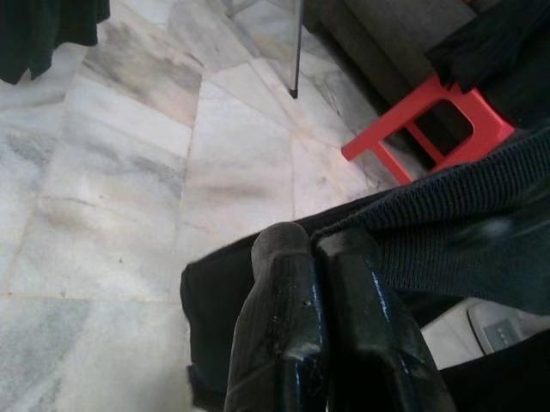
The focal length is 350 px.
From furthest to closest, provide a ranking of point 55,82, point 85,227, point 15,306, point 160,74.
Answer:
1. point 160,74
2. point 55,82
3. point 85,227
4. point 15,306

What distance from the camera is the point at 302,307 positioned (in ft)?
0.197

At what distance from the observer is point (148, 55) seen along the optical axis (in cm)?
98.6

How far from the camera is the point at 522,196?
0.091m

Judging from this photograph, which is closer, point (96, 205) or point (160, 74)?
point (96, 205)

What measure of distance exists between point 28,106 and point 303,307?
0.905 m

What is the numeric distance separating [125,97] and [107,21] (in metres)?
0.269

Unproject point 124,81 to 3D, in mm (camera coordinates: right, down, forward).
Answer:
(-398, -322, 901)

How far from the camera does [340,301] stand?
65 mm

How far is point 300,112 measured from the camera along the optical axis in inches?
48.80

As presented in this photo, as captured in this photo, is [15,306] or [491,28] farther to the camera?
[491,28]

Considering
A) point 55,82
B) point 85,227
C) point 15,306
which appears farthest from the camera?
point 55,82

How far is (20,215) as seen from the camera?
640mm

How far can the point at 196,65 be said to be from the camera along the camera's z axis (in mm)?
1071

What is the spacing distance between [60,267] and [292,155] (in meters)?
0.699

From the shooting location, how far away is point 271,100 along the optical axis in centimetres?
118.6

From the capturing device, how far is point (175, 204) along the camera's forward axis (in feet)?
2.665

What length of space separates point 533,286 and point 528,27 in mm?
928

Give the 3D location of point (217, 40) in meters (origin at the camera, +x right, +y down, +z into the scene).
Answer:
(-0.207, -0.566, 1.191)

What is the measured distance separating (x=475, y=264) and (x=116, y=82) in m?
0.972

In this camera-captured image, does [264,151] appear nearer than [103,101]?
No

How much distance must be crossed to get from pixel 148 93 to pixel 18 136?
0.325 metres

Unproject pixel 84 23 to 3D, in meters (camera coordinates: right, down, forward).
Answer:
(-0.418, -0.395, 0.751)
